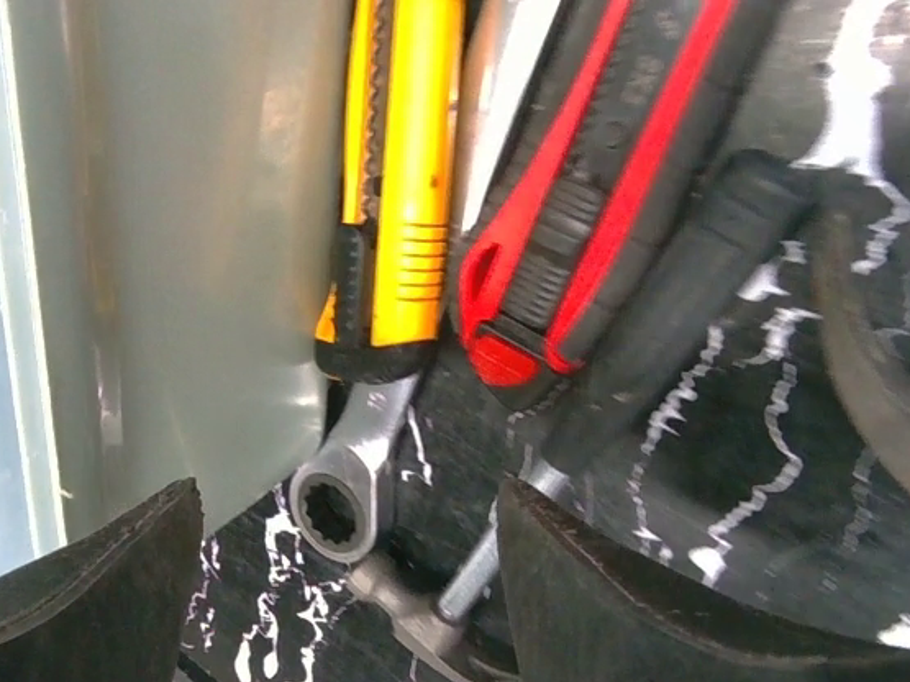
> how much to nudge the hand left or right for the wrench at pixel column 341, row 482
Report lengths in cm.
right by 0.4 cm
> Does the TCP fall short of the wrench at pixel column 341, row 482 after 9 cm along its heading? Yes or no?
no
